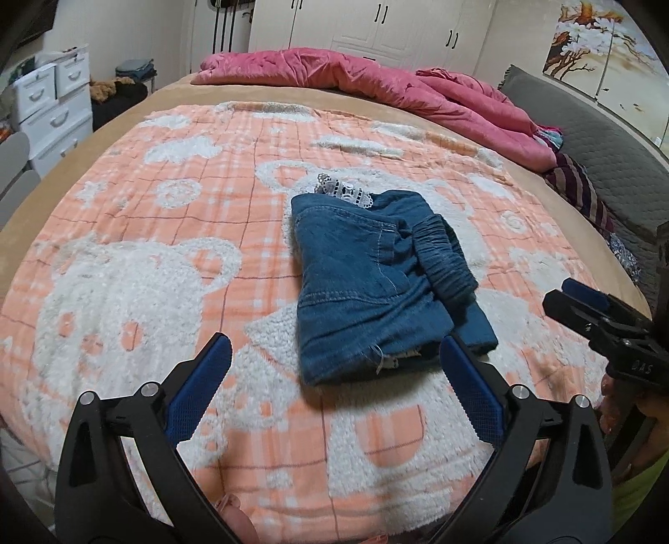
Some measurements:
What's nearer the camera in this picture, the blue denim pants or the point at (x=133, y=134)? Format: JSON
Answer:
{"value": "blue denim pants"}
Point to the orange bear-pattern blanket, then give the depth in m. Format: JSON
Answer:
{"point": [146, 234], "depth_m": 0.221}
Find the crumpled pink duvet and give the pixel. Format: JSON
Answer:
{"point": [376, 84]}
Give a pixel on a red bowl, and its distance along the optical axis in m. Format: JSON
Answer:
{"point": null, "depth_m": null}
